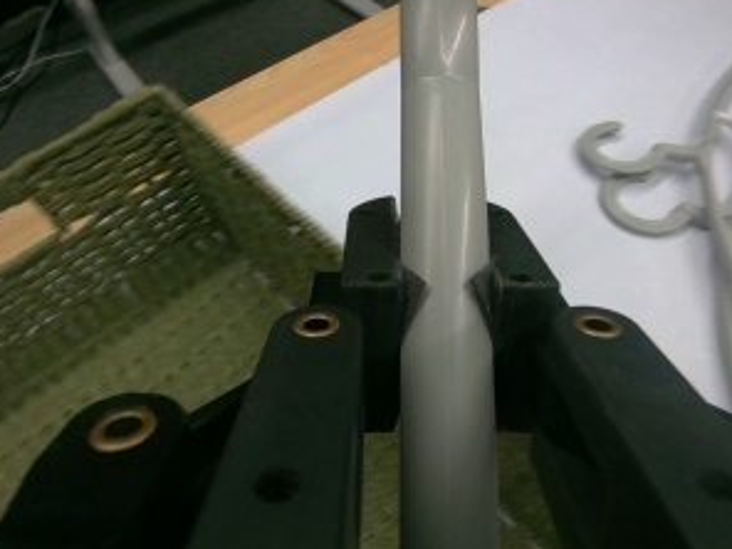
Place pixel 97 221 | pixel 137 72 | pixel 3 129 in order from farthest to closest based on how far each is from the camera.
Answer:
pixel 137 72 → pixel 3 129 → pixel 97 221

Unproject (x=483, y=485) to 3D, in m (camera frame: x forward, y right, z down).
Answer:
(0.084, 0.019, 0.033)

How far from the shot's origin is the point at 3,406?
0.327 meters

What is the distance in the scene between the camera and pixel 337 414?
62 mm

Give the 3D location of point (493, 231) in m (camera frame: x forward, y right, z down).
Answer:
(0.102, 0.024, -0.008)

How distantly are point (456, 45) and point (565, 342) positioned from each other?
6.6 cm

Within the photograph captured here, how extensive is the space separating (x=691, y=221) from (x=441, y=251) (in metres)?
0.364

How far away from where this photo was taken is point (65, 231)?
0.323m

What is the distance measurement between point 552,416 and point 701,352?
305 mm

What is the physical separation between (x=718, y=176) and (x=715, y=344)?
0.154 meters

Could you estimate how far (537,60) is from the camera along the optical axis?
0.501 m

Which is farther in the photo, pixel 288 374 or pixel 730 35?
pixel 730 35

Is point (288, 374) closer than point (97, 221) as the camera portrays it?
Yes

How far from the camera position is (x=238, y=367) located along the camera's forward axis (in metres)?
0.332

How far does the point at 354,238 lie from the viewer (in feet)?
0.330

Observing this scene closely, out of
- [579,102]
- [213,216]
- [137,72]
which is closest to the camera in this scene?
[213,216]

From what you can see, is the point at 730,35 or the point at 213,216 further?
the point at 730,35

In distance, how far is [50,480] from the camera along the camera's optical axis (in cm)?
5.7

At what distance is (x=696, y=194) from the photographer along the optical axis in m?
0.397

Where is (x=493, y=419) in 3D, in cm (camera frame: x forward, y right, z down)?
(8.8, 2.1, 2.4)

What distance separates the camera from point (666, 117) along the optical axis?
447 millimetres

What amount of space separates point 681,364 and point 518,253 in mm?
287

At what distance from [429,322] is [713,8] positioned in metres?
0.633
